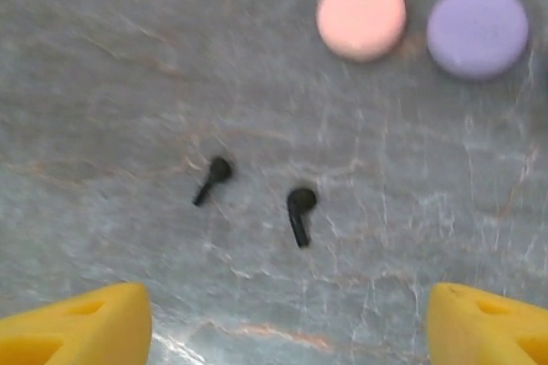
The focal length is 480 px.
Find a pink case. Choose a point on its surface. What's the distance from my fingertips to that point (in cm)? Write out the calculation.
Where the fingertips would meet: at (288, 304), depth: about 9.3 cm
Pink case: at (362, 15), depth: about 26.3 cm
Forward = object depth - fingertip depth = 26.3 - 9.3 = 17.0 cm
Right of the fingertips: about 4.1 cm
Down from the fingertips: about -9.4 cm
Straight-line distance = sqrt(forward^2 + right^2 + down^2) = sqrt(17.0^2 + 4.1^2 + (-9.4)^2) = 19.9 cm
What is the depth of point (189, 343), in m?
0.28
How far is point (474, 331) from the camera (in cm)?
7.2
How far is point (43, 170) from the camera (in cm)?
33.7
